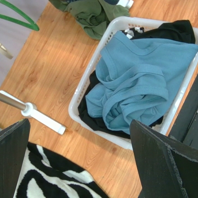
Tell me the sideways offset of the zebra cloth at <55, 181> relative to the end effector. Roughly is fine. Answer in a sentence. Lining my fingers up with the zebra cloth at <55, 181> takes a sideways move of 7 centimetres to the left.
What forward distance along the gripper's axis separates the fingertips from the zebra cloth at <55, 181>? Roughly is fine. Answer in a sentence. The forward distance from the fingertips along the tool axis to the zebra cloth at <55, 181> is 7 centimetres.
